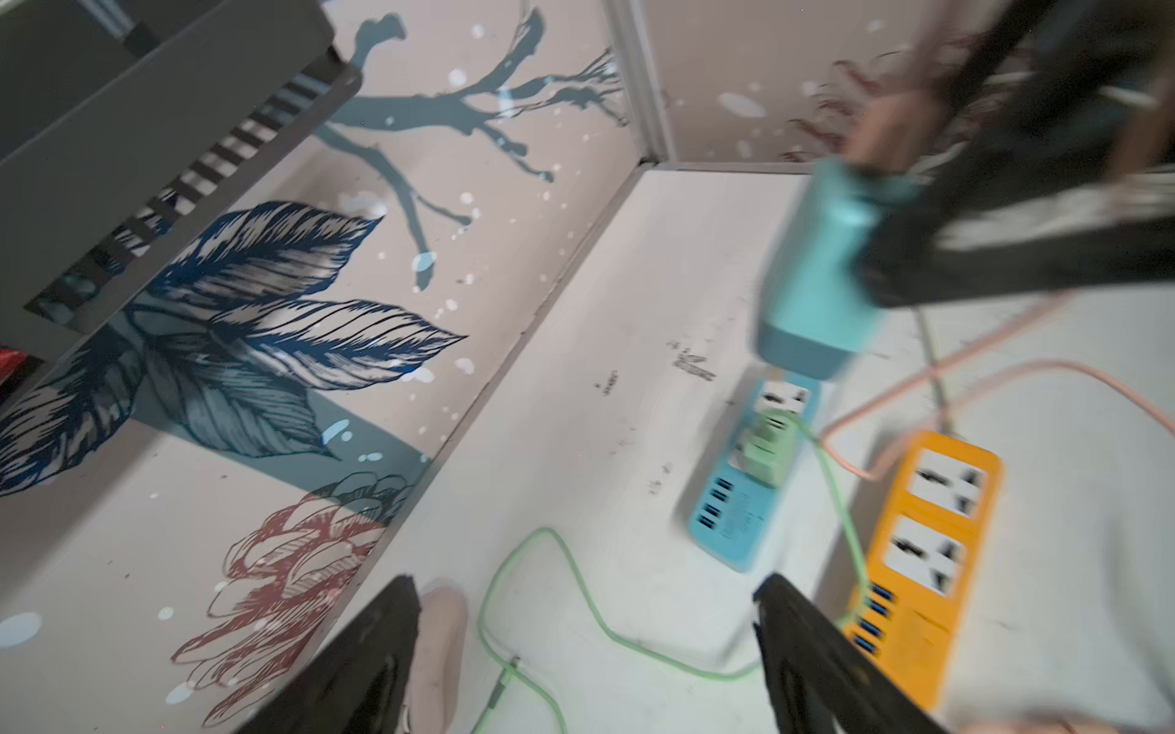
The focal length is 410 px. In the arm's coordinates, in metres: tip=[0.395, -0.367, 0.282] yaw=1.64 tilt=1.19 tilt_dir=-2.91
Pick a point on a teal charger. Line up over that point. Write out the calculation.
Teal charger: pixel (817, 314)
Where the gripper would land: (735, 676)
Gap right in the image ≈ 0.068 m
Gap up in the image ≈ 0.054 m
Image right, in the arm's axes = (cos(yaw), sin(yaw)) = (cos(1.64), sin(1.64)) = (-0.069, 0.998)
Image up, in the arm's axes = (-sin(yaw), cos(yaw)) = (-0.998, -0.069)
Move = gap right × image right + gap up × image up = 0.068 × (-0.069, 0.998) + 0.054 × (-0.998, -0.069) = (-0.059, 0.064) m
Target = tip + move = (0.395, -0.367) + (-0.059, 0.064) = (0.336, -0.303) m
Distance to move = √((-0.059)² + 0.064²) = 0.087 m
Already lined up (within 0.02 m)? 0.087 ≥ 0.02, so no
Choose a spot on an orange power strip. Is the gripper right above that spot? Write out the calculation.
Orange power strip: pixel (936, 515)
Where the gripper would land: (735, 676)
Gap right in the image ≈ 0.147 m
Gap up in the image ≈ 0.072 m
Image right, in the arm's axes = (cos(yaw), sin(yaw)) = (cos(1.64), sin(1.64)) = (-0.069, 0.998)
Image up, in the arm's axes = (-sin(yaw), cos(yaw)) = (-0.998, -0.069)
Move = gap right × image right + gap up × image up = 0.147 × (-0.069, 0.998) + 0.072 × (-0.998, -0.069) = (-0.082, 0.142) m
Target = tip + move = (0.395, -0.367) + (-0.082, 0.142) = (0.313, -0.225) m
Distance to move = √((-0.082)² + 0.142²) = 0.164 m
Lined up (within 0.02 m)? 0.164 ≥ 0.02, so no
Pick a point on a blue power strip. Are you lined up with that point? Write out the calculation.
Blue power strip: pixel (736, 506)
Where the gripper would land: (735, 676)
Gap right in the image ≈ 0.028 m
Gap up in the image ≈ 0.096 m
Image right, in the arm's axes = (cos(yaw), sin(yaw)) = (cos(1.64), sin(1.64)) = (-0.069, 0.998)
Image up, in the arm's axes = (-sin(yaw), cos(yaw)) = (-0.998, -0.069)
Move = gap right × image right + gap up × image up = 0.028 × (-0.069, 0.998) + 0.096 × (-0.998, -0.069) = (-0.098, 0.021) m
Target = tip + move = (0.395, -0.367) + (-0.098, 0.021) = (0.297, -0.346) m
Distance to move = √((-0.098)² + 0.021²) = 0.100 m
Lined up (within 0.02 m)? 0.100 ≥ 0.02, so no
